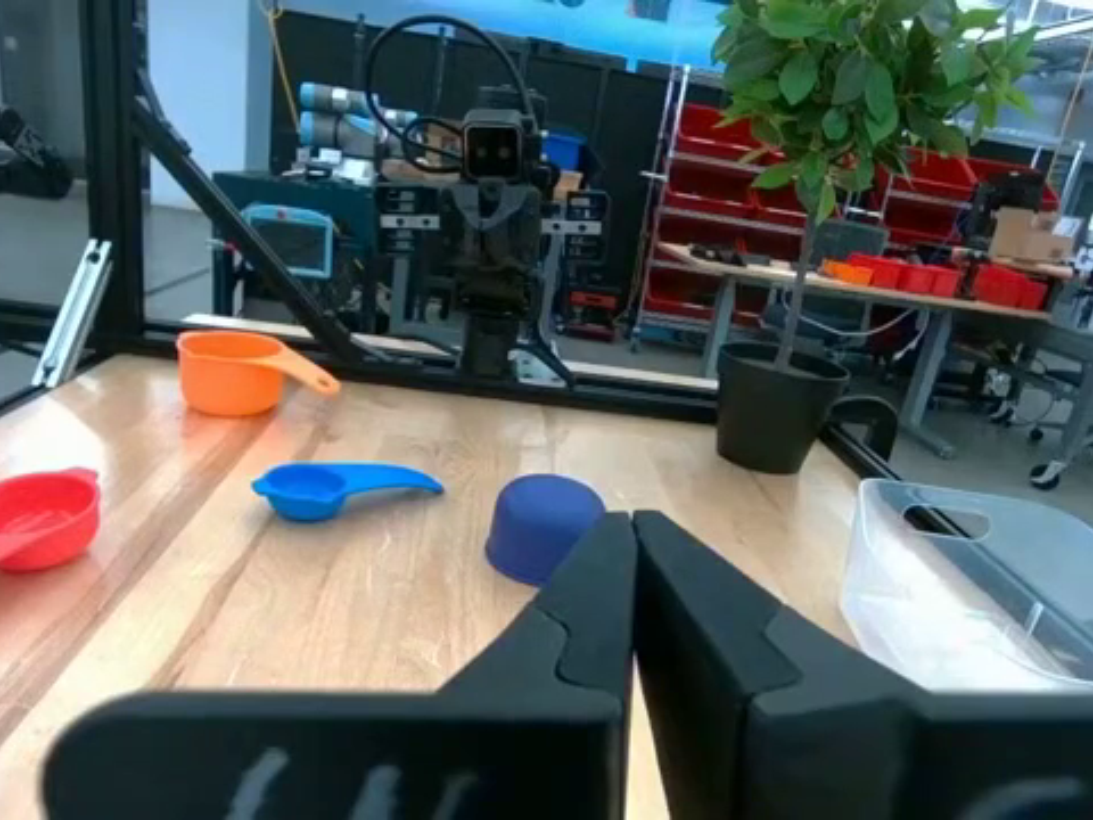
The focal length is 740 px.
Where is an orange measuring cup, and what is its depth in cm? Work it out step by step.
Location: (235, 363)
Endpoints: (181, 373), (329, 373)
Span in the image = 329 - 181 = 148 px
Real span ≈ 11.2 cm
Depth = focal length · real span / span in the image = 740 · 11.2 / 148 = 56.0 cm
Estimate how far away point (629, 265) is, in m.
4.148
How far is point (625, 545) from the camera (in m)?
0.091
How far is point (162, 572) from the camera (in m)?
0.384
